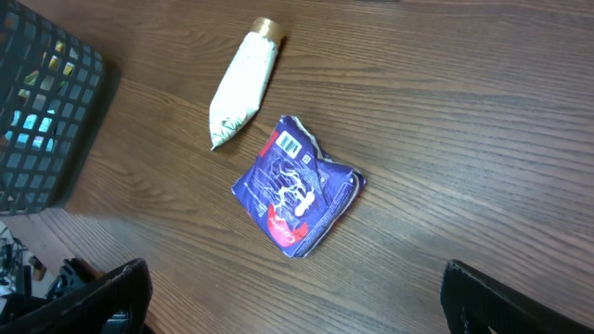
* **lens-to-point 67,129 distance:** 56.2 centimetres.
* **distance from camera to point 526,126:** 31.3 centimetres.
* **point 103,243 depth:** 55.9 centimetres.
